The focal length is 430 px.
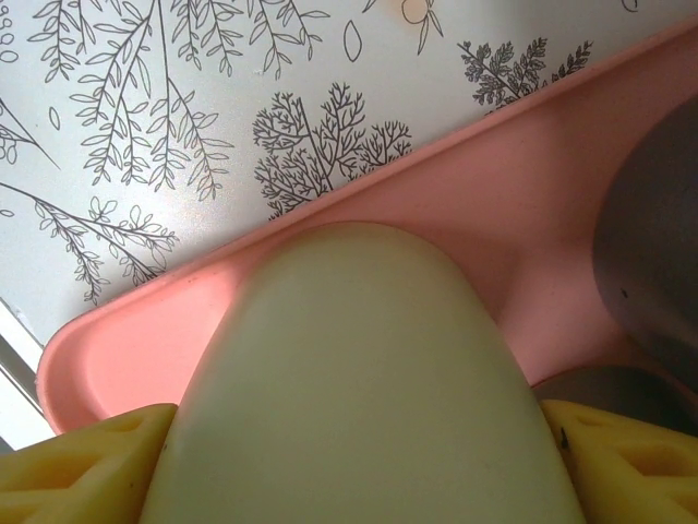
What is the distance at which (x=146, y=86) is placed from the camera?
0.113 meters

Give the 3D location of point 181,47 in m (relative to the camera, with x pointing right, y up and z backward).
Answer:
(-0.044, 0.055, -0.109)

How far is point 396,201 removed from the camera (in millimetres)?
117

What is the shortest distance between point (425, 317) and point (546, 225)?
0.198ft

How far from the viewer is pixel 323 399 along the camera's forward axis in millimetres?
68

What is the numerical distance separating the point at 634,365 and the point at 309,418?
124 millimetres

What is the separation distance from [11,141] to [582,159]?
15.8 cm

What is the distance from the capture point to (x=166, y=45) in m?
0.109

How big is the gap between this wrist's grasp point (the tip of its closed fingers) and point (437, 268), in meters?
0.042

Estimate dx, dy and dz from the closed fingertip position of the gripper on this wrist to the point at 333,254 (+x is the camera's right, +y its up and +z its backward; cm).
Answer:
(-0.6, 3.7, -0.8)

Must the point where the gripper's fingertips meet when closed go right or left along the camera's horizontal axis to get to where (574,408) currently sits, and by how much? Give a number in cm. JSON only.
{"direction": "right", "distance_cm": 4.3}

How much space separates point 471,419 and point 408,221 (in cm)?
6.5

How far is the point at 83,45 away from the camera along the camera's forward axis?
0.109 meters

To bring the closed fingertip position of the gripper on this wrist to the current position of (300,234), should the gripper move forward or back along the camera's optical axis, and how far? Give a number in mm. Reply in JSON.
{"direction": "forward", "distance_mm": 25}

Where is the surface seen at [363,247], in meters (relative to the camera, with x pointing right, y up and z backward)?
(0.003, 0.004, -0.104)

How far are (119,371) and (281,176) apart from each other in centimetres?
8.5

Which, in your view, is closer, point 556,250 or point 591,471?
point 591,471

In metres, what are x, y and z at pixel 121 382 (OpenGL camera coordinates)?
(-0.077, -0.040, -0.141)

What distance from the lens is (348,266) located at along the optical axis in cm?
9.6

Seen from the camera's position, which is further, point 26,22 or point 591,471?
point 26,22

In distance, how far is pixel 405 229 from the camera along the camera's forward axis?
4.76 inches

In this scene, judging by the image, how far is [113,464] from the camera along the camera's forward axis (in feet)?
0.223

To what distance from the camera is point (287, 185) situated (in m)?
0.121

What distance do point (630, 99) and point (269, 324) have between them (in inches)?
4.23

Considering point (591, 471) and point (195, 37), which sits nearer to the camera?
point (591, 471)
